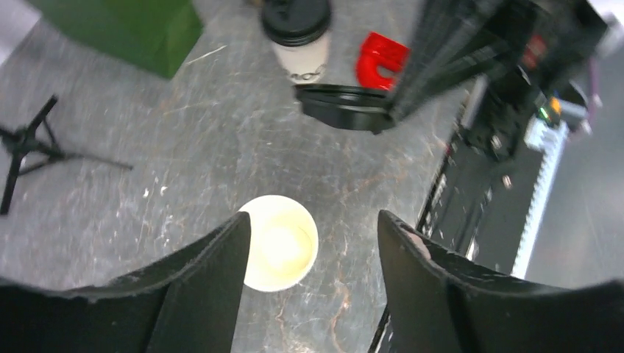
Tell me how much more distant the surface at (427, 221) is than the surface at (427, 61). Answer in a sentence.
I'd say 21.9 centimeters.
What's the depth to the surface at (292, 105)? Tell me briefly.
Close to 46.4 centimeters.
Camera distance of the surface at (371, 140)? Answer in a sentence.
The camera is 44.0 centimeters from the surface at (371, 140).
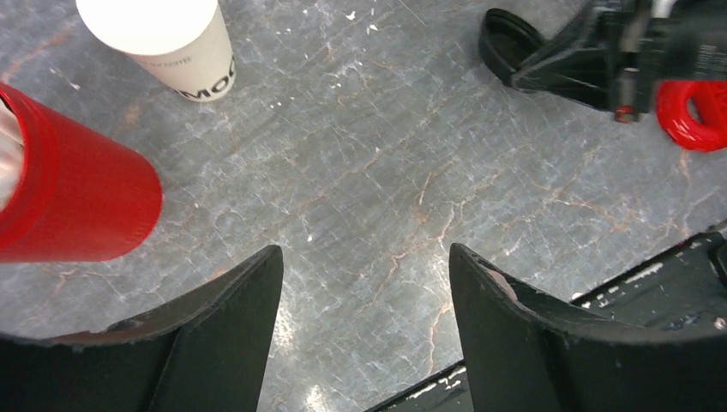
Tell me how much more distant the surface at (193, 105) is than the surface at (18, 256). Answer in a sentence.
I'd say 13.0 centimeters.
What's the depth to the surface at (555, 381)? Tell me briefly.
Close to 6.5 centimeters.
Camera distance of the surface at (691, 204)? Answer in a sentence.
The camera is 38.9 centimeters from the surface at (691, 204).
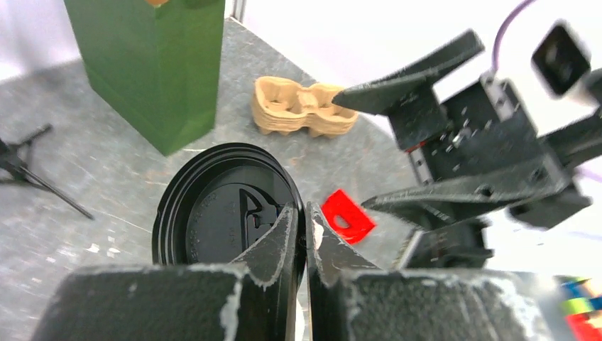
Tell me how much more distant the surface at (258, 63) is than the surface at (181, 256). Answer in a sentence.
I'd say 60.0 centimeters.
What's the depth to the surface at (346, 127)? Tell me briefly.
Close to 63.1 centimeters.
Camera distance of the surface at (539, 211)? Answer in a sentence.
The camera is 29.3 centimeters from the surface at (539, 211).
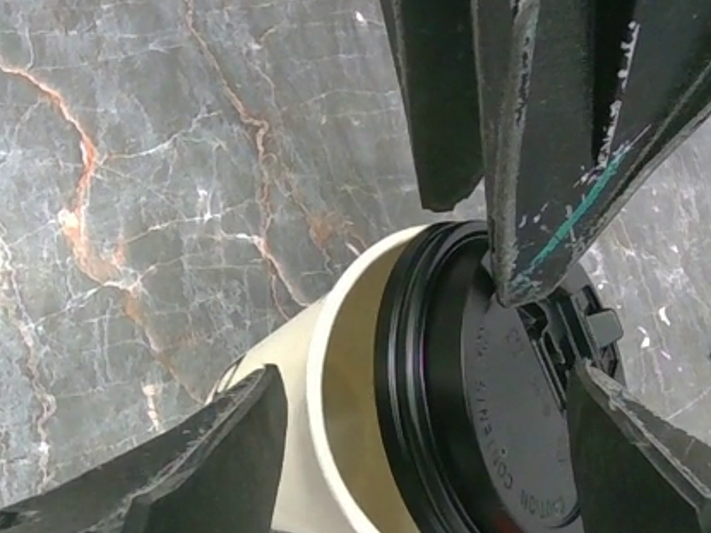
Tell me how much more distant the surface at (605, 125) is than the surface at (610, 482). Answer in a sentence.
I'd say 3.5 centimeters.
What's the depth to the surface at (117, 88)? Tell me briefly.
Close to 27.3 centimeters.
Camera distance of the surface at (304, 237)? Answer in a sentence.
The camera is 29.5 centimeters from the surface at (304, 237).
